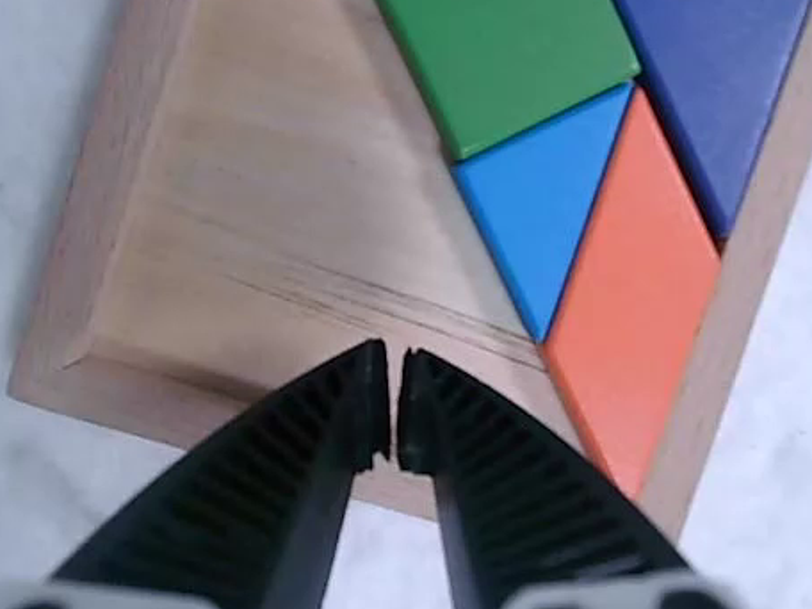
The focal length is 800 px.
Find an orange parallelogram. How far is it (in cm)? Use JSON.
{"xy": [638, 298], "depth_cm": 13.8}
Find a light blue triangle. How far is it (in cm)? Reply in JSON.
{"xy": [547, 200], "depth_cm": 13.5}
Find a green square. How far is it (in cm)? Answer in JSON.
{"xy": [506, 13], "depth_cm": 13.3}
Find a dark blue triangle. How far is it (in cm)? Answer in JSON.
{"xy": [709, 13], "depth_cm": 13.6}
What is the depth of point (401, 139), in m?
0.141
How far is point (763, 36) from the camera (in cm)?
13.7
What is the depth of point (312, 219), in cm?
14.1
